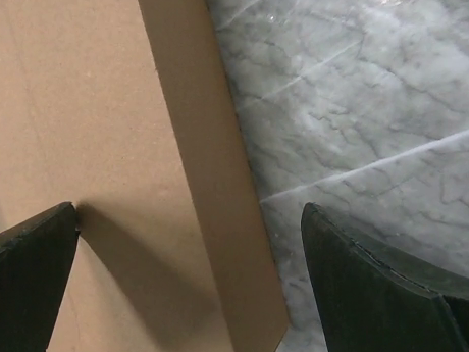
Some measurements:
### Along the approach axis only, how far from the fingertips to the box @ (77, 27), in centimeters?
About 3.8 centimeters, forward only.

### In this wrist-cam shot, is the box @ (77, 27) on the left or the right side of the fingers?
The box @ (77, 27)? left.

